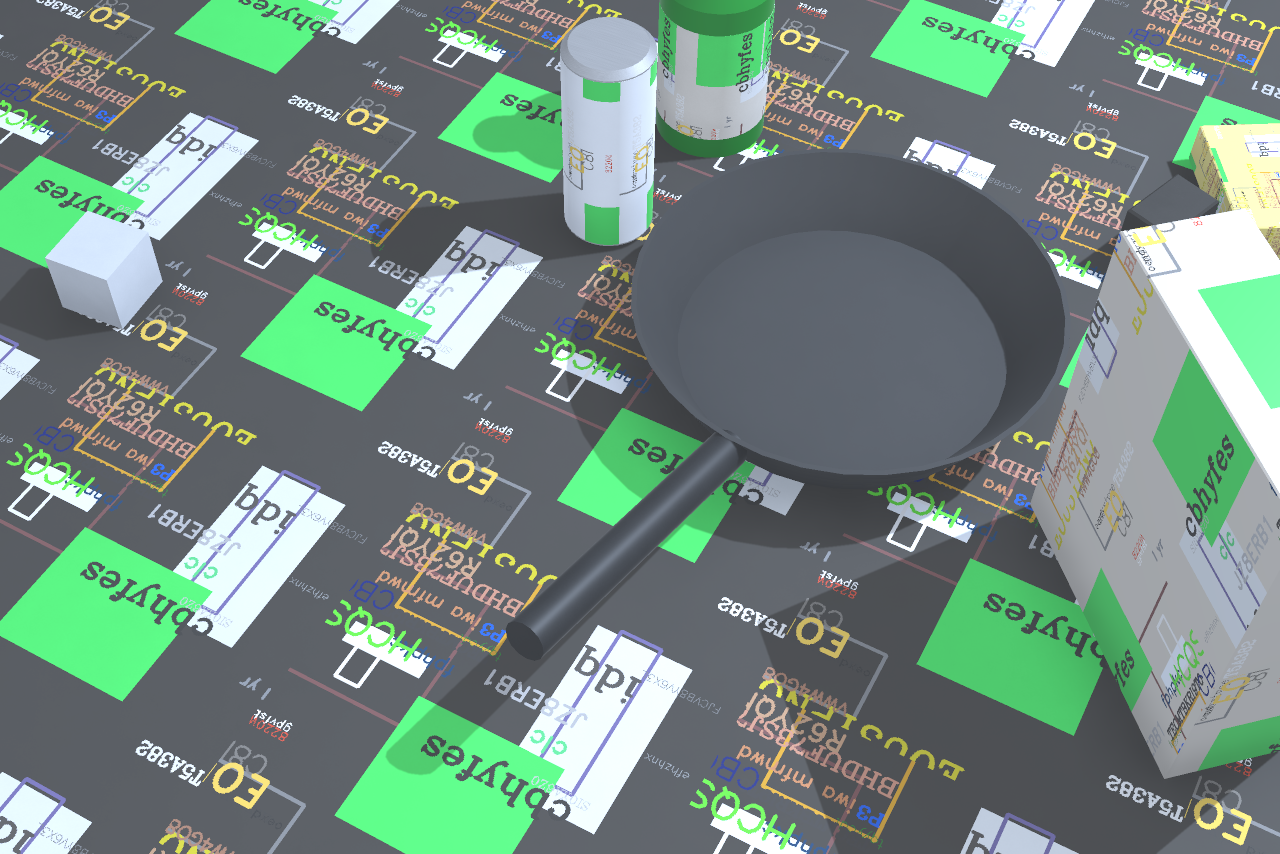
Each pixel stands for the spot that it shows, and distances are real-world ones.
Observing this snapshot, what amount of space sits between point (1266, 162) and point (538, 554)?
1.667 ft

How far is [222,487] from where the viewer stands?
921 millimetres

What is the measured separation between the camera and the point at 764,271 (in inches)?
40.08

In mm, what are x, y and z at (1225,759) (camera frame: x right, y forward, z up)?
(278, 824, -158)

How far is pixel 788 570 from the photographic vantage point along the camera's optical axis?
0.894m

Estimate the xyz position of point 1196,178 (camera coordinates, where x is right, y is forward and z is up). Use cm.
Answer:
(34.5, 107.7, 15.4)

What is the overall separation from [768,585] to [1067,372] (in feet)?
0.745

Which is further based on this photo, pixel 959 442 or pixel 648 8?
pixel 648 8

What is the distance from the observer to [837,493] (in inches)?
36.40

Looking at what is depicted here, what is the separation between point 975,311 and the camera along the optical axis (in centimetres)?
100.1

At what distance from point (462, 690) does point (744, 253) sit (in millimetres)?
328

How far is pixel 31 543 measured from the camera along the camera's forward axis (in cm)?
89.7

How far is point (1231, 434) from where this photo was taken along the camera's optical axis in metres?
0.699

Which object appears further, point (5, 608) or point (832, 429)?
point (832, 429)

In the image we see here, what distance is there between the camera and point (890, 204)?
1029 mm

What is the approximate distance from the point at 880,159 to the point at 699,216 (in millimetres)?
114

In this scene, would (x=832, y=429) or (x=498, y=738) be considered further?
(x=832, y=429)
